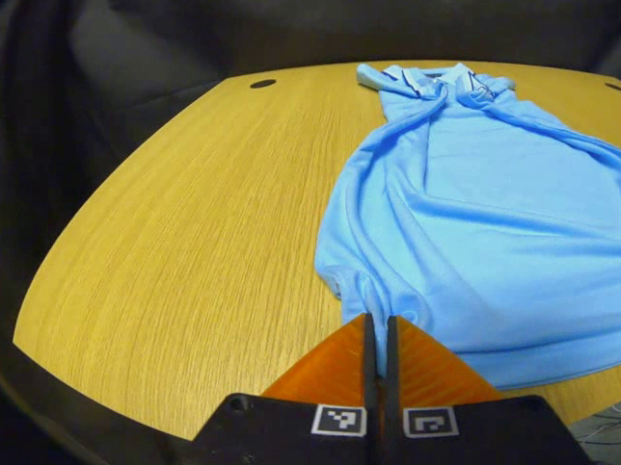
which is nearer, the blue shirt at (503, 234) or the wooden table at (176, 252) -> the blue shirt
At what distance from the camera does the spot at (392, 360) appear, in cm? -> 10.4 cm
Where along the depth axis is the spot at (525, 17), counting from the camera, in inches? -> 15.0 in
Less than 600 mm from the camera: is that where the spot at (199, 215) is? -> yes
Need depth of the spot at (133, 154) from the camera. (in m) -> 0.391 m
